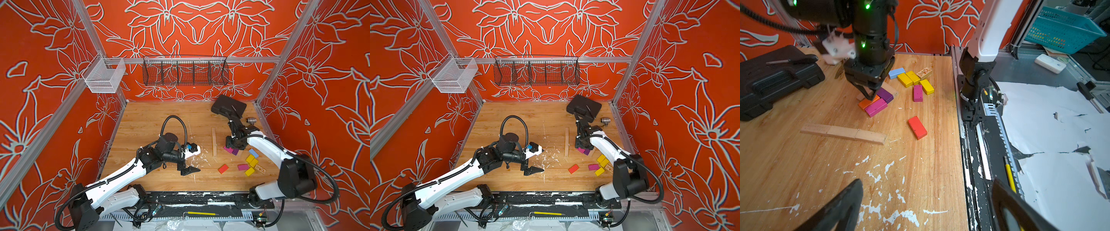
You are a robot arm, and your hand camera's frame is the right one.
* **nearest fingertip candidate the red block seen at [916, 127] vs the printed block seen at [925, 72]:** red block
